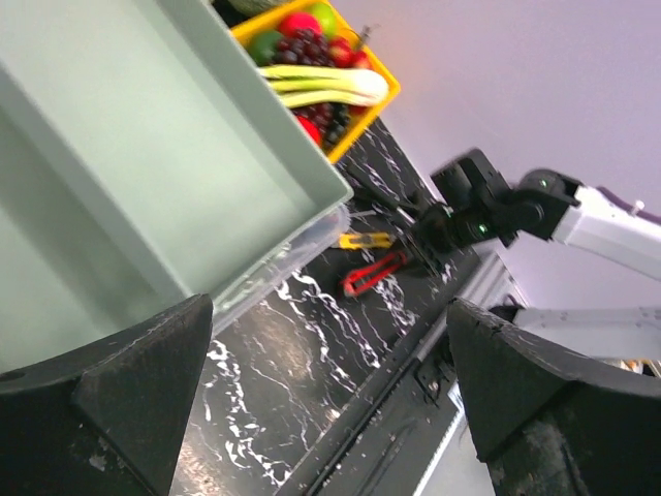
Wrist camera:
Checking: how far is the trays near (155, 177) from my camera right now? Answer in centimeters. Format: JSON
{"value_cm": 28.5}

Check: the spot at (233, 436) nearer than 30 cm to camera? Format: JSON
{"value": false}

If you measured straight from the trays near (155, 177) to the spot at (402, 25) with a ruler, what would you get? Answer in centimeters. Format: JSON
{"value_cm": 70.9}

